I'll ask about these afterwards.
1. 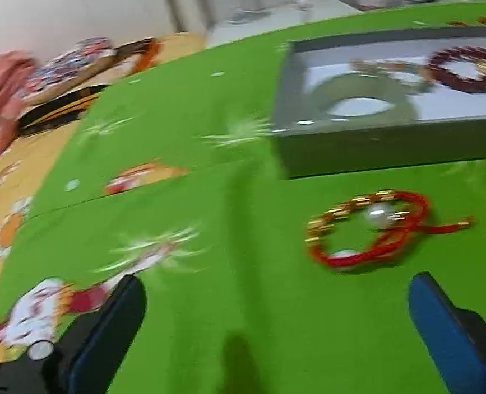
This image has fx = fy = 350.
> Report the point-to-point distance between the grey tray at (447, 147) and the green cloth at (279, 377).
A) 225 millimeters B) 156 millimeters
B
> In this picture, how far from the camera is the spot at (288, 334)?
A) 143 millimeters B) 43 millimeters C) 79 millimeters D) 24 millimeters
A
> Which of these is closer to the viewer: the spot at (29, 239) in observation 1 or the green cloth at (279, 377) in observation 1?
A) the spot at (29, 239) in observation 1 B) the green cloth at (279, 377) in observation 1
B
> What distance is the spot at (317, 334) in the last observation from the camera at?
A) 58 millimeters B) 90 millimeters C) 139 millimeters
C
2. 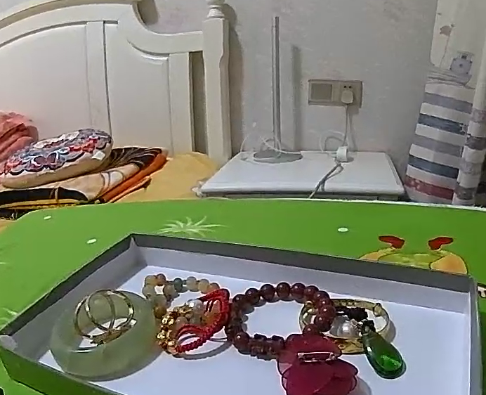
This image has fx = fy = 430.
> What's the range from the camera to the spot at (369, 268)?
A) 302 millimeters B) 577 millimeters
A
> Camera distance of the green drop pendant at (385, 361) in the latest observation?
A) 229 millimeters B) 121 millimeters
A
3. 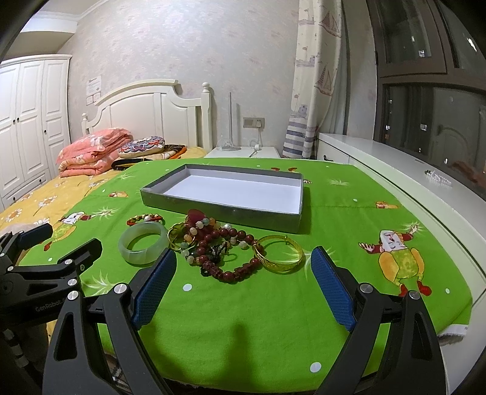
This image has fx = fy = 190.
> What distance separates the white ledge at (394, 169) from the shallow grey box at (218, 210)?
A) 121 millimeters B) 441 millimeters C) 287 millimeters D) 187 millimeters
B
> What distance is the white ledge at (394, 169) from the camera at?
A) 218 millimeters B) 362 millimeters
B
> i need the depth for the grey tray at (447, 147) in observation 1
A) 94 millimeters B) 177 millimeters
B
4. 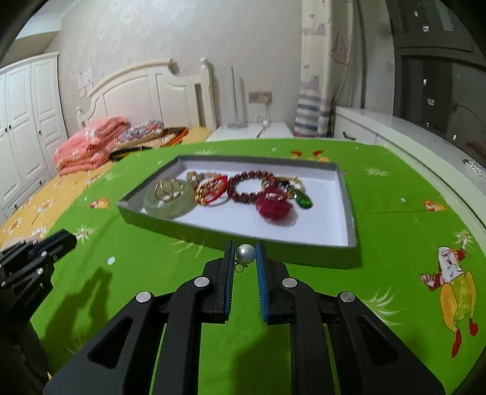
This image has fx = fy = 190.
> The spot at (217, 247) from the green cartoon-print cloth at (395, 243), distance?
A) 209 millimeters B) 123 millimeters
A
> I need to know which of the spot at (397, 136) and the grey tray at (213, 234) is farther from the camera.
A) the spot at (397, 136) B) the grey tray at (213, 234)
A
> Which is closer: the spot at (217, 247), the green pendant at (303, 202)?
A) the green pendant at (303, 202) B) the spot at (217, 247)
B
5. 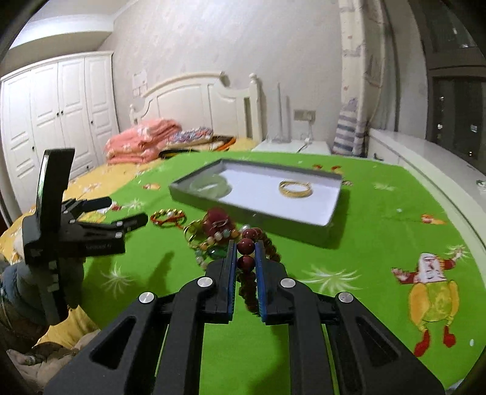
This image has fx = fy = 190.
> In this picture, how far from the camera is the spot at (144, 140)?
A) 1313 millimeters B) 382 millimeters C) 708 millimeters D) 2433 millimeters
A
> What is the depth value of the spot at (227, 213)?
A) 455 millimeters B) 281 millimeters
B
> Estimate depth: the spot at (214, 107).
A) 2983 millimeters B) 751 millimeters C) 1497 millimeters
C
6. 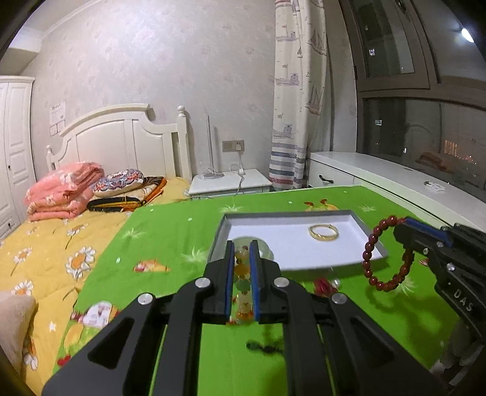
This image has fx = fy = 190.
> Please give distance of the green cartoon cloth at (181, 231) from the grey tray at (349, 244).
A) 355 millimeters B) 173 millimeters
A
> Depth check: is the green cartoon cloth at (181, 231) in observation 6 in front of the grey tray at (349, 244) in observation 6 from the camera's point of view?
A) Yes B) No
B
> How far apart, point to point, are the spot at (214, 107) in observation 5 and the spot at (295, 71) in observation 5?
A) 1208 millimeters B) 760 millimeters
B
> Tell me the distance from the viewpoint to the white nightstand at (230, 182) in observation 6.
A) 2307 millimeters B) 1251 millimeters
B
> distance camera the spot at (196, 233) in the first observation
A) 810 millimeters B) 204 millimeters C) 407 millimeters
B
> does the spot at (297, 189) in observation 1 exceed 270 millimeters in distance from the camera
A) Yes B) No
B
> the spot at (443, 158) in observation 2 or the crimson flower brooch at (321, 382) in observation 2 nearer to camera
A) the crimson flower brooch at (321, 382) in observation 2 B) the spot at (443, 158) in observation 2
A
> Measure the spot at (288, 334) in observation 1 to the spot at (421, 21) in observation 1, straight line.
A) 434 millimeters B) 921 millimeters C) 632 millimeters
A
